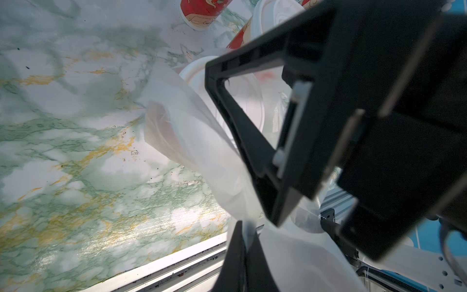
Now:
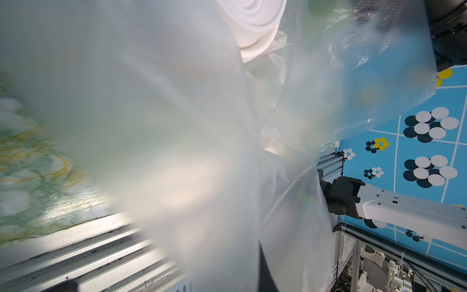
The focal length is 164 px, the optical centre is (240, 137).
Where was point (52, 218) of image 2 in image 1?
[93, 273]
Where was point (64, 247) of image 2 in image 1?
out of view
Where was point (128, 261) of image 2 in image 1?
out of view
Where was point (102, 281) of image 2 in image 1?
out of view
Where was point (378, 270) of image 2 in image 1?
out of view
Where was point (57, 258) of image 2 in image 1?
out of view
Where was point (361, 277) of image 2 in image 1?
out of view
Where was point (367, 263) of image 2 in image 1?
out of view
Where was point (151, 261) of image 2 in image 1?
out of view
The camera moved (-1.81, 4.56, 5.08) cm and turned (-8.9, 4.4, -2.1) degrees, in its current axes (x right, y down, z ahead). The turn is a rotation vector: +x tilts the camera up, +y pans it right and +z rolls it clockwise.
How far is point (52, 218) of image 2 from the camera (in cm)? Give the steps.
In image 1: (93, 273)
Lens distortion: small, but non-square pixels can throw off triangulation
Estimated depth ~ 17.1 cm
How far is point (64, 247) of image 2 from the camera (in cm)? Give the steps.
In image 1: out of view, so can't triangulate
Estimated depth ~ 18.0 cm
